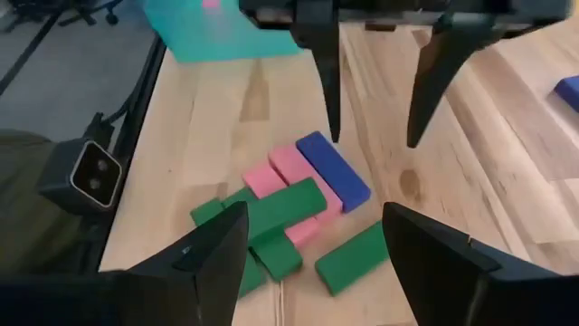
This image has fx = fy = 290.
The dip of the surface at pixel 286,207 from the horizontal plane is 1°.
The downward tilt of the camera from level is 54°.
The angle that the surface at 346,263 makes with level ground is 2°.
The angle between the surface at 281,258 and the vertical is 77°.
